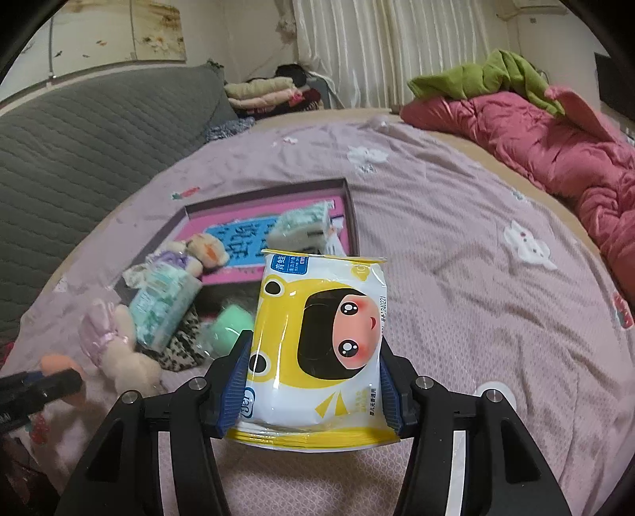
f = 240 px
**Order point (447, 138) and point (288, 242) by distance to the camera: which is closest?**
point (288, 242)

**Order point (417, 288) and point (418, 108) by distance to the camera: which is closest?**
point (417, 288)

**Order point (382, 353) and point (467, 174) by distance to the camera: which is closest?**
point (382, 353)

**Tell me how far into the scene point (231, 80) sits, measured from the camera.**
1809 millimetres

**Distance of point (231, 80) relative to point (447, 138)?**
2274 millimetres

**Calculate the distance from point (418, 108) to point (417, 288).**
909 millimetres

